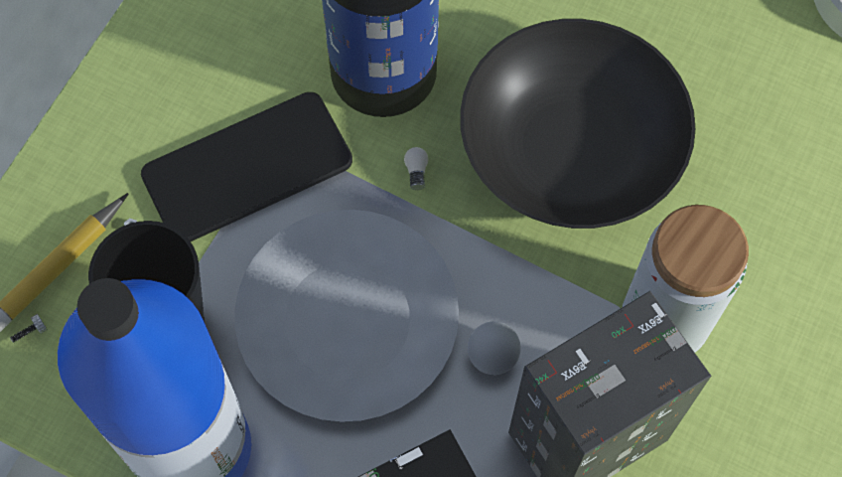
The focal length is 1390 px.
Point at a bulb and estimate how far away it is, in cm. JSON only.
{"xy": [416, 167], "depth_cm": 109.9}
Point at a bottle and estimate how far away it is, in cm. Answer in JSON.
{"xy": [153, 381], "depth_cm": 78.3}
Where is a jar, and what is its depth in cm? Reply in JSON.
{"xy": [693, 268], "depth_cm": 92.3}
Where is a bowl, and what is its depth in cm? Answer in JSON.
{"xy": [577, 123], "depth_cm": 112.8}
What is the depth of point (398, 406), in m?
1.021
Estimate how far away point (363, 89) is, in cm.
109.6
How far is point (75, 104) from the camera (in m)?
1.138
